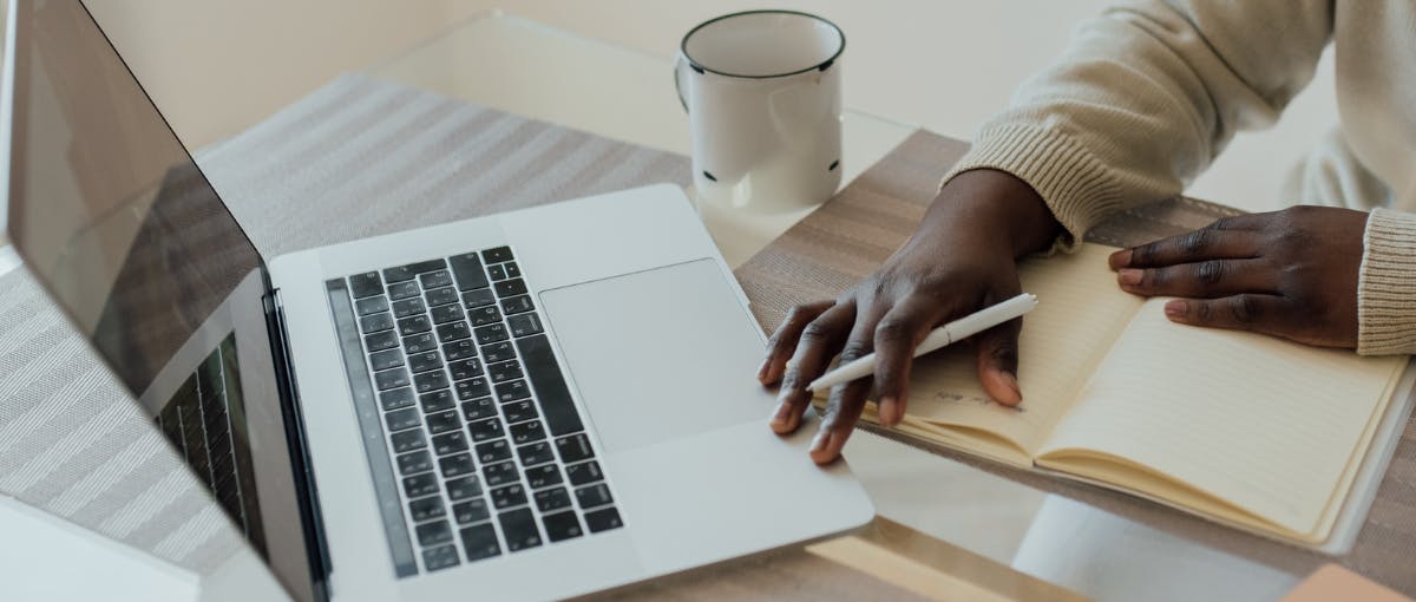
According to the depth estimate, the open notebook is 82.7 centimeters from the camera.
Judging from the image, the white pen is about 12.5 centimeters long.
